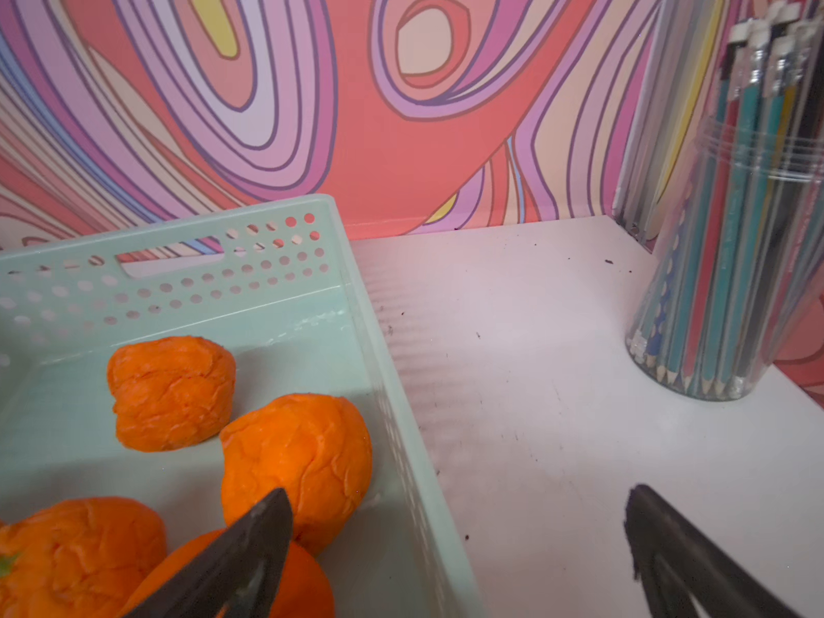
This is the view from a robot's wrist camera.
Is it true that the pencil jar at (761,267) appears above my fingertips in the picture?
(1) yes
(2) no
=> (1) yes
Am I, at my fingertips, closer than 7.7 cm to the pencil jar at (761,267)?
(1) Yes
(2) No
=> (2) No
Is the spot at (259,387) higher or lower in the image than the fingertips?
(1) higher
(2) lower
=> (1) higher
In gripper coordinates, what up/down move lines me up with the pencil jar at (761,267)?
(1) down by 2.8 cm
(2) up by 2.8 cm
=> (2) up by 2.8 cm
